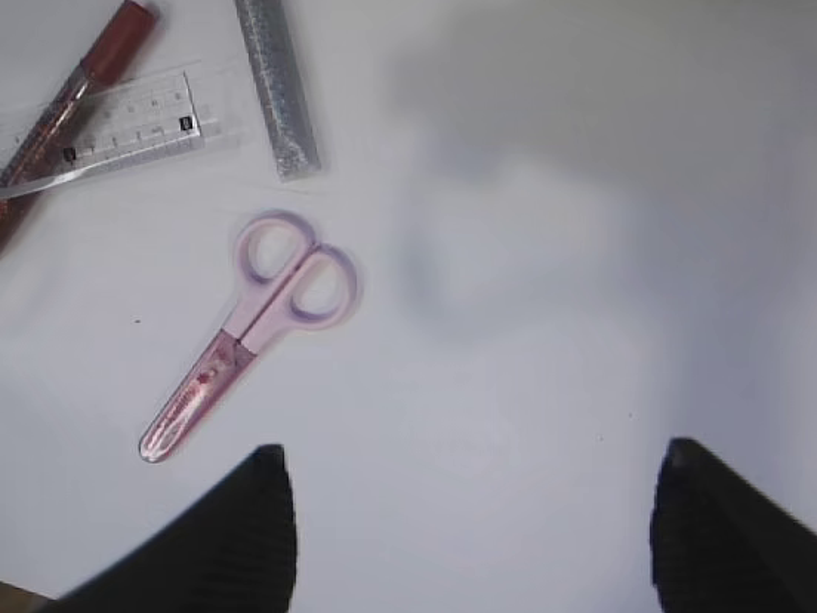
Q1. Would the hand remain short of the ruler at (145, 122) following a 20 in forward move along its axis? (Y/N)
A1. N

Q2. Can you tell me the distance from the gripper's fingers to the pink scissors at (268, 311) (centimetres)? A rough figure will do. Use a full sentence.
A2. The pink scissors at (268, 311) lies roughly 20 cm from the fingertips.

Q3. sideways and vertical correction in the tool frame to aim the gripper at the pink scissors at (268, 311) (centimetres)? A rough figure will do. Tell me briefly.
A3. You'd move 8 cm to the left and 5 cm down.

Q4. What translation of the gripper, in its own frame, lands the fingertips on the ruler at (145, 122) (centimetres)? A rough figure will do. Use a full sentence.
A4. Move 12 cm to the left, 2 cm up and 19 cm forward.

